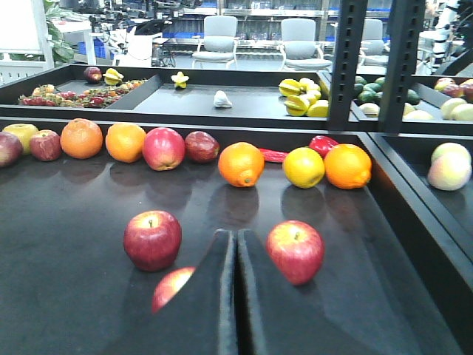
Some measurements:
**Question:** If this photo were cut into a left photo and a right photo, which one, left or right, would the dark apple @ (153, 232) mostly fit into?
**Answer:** left

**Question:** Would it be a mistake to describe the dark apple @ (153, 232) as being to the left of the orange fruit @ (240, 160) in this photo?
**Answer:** no

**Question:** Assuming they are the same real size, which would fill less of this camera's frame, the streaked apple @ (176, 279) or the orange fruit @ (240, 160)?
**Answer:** the orange fruit

